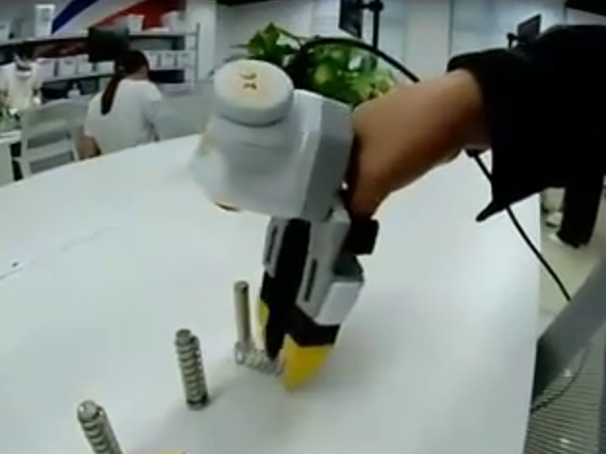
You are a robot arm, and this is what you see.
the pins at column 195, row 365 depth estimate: 9.4 inches.
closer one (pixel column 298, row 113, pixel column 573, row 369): Pixel column 298, row 113.
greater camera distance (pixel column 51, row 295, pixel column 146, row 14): Pixel column 146, row 14.
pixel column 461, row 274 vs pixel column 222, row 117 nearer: Pixel column 222, row 117.
